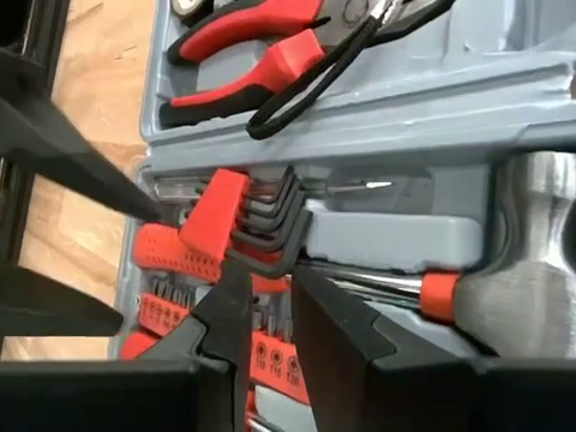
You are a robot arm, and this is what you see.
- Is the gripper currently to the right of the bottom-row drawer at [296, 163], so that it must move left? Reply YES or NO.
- can't see any bottom-row drawer
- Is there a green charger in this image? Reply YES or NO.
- NO
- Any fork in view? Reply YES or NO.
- NO
